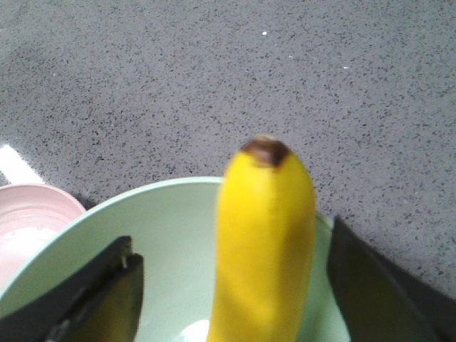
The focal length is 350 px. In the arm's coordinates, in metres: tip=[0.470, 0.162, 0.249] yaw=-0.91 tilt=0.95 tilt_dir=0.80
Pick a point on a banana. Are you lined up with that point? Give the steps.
Banana: pixel (267, 243)
Where the gripper would land if lowered vertically: (235, 259)
Offset right in the image ≈ 0.011 m
Offset up in the image ≈ 0.003 m
Image right, in the arm's axes = (cos(yaw), sin(yaw)) = (cos(-0.91), sin(-0.91)) = (0.614, -0.790)
Image up, in the arm's axes = (-sin(yaw), cos(yaw)) = (0.790, 0.614)
Move = offset right × image right + offset up × image up = 0.011 × (0.614, -0.790) + 0.003 × (0.790, 0.614) = (0.009, -0.007) m
Target = tip + move = (0.470, 0.162) + (0.009, -0.007) = (0.479, 0.155) m
Length of the move = √(0.009² + (-0.007)²) = 0.011 m
Lined up (within 0.02 m)? 0.011 < 0.02, so yes
